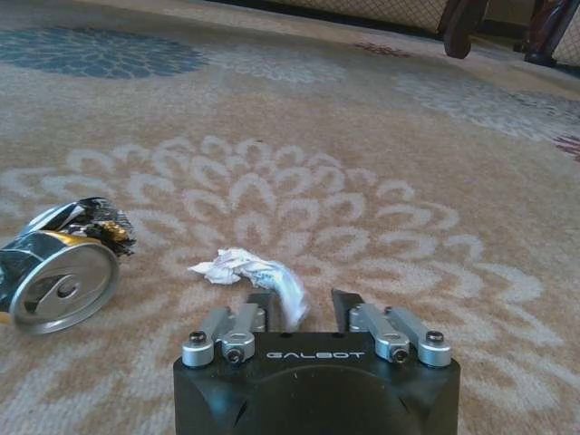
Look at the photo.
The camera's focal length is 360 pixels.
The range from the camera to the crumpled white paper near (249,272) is 235 millimeters.
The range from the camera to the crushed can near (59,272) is 166 millimeters.
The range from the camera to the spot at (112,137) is 379 millimeters.
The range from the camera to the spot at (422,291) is 257 millimeters.
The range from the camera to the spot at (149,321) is 202 millimeters.
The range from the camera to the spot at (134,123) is 415 millimeters.
